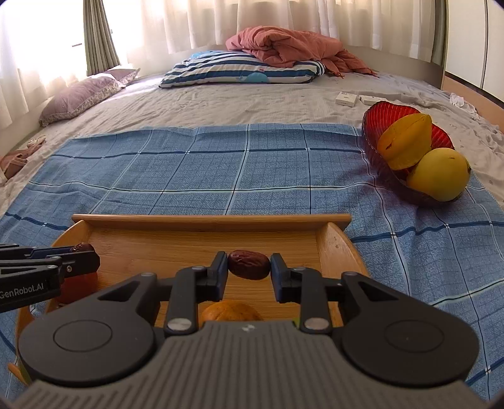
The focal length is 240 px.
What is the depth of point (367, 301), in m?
0.063
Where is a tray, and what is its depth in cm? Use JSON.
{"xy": [130, 244], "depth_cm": 25.9}
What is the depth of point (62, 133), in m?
0.721
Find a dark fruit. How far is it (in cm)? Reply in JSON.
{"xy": [247, 264], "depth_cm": 12.0}
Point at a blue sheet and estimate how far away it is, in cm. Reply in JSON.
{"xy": [440, 256], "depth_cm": 20.9}
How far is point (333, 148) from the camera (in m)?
0.409
